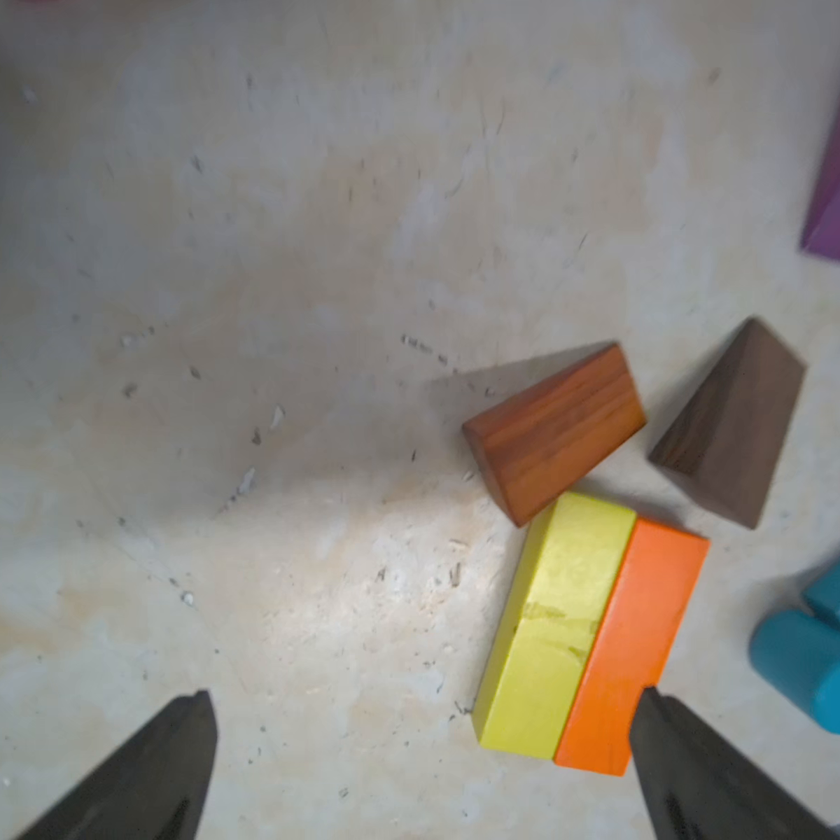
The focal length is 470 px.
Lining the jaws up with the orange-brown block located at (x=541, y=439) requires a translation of 3.9 cm to the right and 2.7 cm up.
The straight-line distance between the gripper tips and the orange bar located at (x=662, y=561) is 10.5 cm.
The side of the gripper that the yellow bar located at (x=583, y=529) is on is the right.
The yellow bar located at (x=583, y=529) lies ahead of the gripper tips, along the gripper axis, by 6.1 cm.
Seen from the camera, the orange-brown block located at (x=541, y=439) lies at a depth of 13.8 cm.
